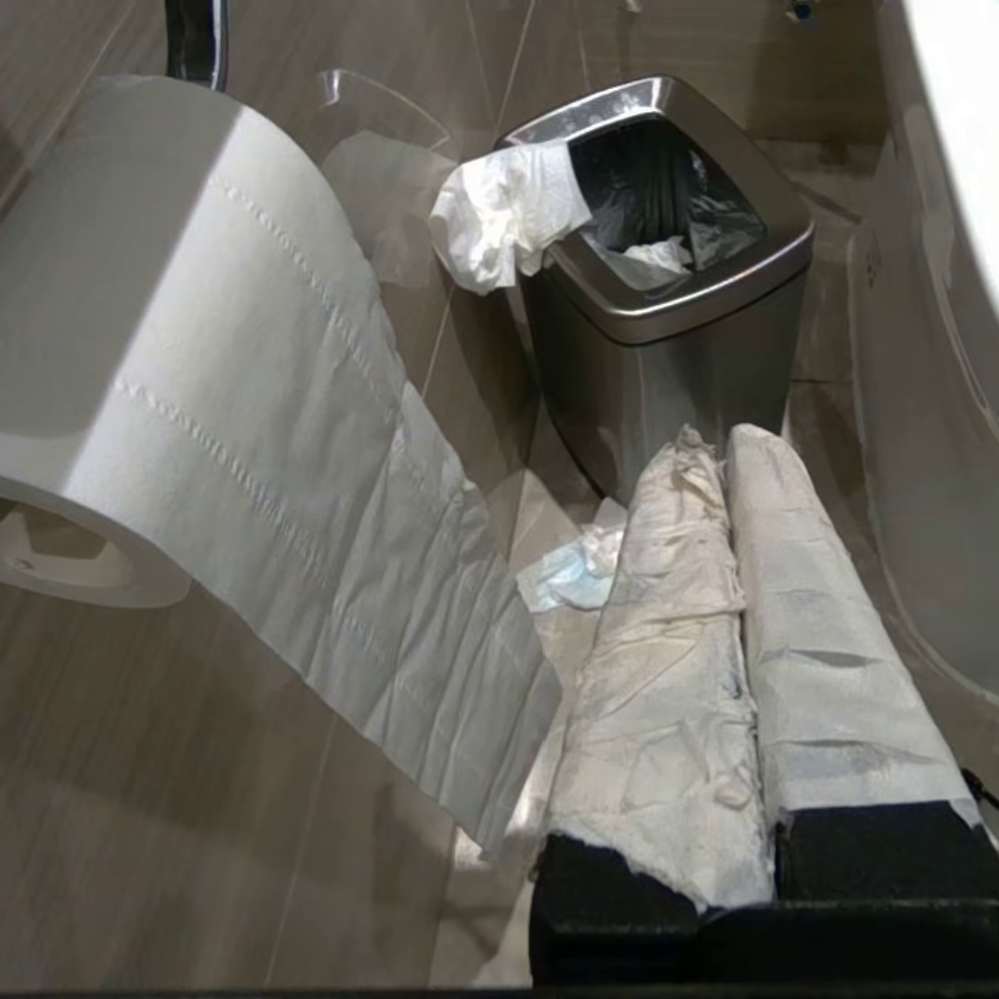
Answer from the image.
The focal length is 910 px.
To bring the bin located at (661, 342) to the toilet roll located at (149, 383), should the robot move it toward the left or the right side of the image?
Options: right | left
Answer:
left
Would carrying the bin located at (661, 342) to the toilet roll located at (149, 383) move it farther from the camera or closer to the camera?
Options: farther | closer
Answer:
closer
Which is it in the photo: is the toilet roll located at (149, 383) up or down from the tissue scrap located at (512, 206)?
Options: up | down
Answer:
down
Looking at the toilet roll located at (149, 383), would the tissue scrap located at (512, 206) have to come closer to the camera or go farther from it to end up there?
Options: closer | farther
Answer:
closer
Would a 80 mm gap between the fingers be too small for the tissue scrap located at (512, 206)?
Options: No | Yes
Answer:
Yes
